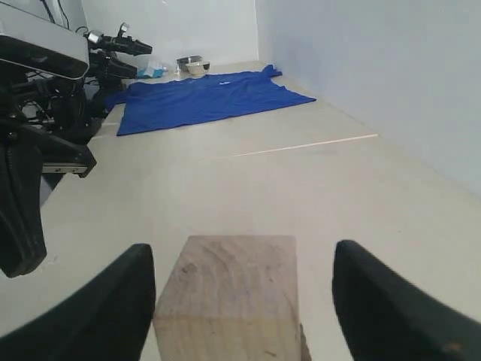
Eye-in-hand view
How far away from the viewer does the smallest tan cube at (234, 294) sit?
10.3 centimeters
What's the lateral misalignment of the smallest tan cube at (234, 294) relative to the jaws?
left: 0.3 centimeters
